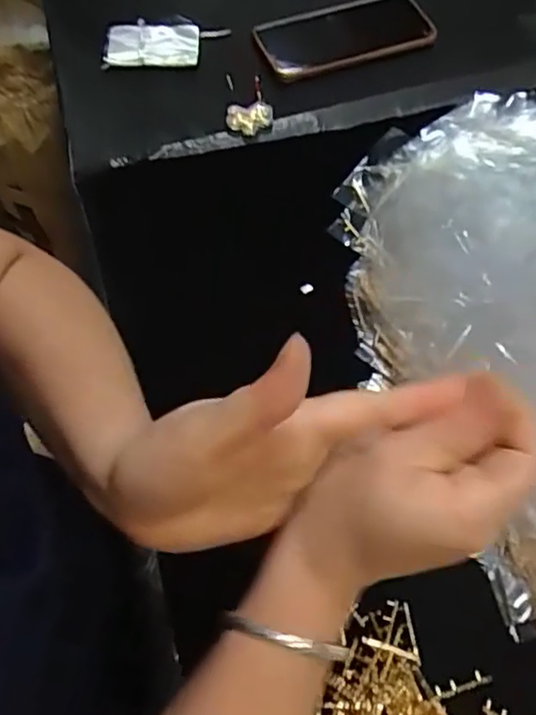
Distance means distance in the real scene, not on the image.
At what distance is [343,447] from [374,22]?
499 mm

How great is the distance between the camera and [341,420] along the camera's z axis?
0.264 metres

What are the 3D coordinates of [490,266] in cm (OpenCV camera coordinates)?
(15.1, -6.2, 42.9)

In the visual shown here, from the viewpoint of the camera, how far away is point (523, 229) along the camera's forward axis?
0.432 m

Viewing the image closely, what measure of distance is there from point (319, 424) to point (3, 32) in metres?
1.081

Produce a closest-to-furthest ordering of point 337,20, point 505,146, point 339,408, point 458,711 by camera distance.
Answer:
1. point 339,408
2. point 458,711
3. point 505,146
4. point 337,20

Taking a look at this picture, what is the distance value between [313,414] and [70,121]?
1.327 feet

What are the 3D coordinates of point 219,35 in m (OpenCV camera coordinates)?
(-0.046, -0.308, 0.610)

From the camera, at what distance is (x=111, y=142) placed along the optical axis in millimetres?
541

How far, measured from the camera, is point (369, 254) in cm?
49.0

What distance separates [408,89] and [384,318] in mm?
249

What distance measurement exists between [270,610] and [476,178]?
35.1cm

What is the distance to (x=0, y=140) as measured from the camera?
3.167 feet

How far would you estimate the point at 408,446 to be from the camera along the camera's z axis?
0.266 metres

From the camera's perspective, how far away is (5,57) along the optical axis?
876 mm

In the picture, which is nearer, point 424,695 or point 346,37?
point 424,695

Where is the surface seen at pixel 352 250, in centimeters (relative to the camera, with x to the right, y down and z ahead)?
(6.6, -8.4, 49.9)

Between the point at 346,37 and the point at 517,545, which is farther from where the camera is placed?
the point at 346,37

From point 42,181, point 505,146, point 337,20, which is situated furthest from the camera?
point 42,181

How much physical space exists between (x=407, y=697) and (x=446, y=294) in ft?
0.833

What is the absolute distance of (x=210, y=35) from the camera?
61.3cm

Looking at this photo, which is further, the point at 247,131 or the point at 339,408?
the point at 247,131

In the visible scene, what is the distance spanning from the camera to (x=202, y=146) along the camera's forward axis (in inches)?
21.63
